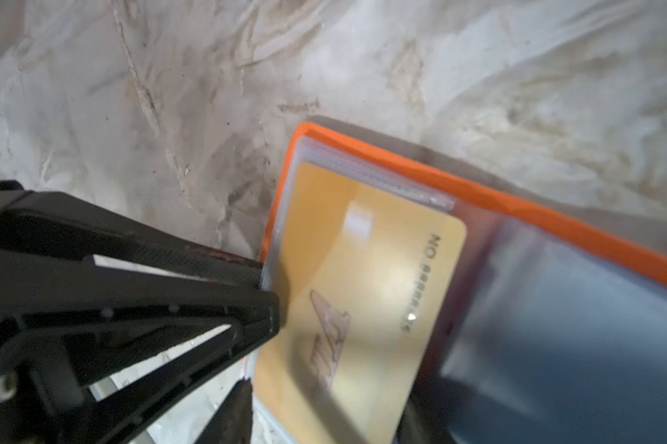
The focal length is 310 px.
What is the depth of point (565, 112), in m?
0.072
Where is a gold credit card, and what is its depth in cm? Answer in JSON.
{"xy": [368, 249], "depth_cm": 8.6}
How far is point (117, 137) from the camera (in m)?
0.184
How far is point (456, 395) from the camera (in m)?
0.080
